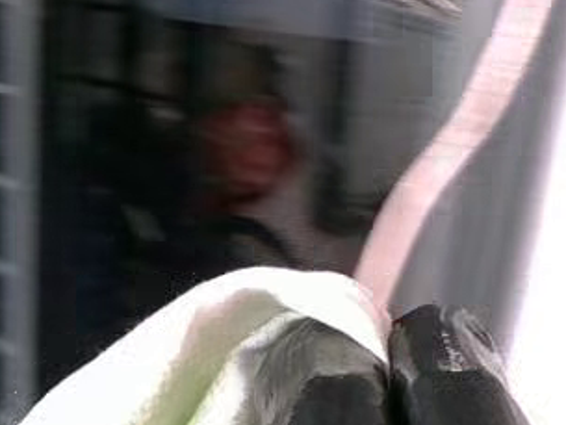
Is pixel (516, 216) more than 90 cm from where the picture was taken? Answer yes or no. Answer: No
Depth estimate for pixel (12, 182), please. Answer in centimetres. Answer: About 108.0 cm
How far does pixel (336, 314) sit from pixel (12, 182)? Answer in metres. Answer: About 1.068 m
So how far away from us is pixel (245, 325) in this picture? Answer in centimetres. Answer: About 9.2 cm
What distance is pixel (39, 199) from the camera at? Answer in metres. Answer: About 1.056 m
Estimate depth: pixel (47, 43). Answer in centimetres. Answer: About 102.8 cm
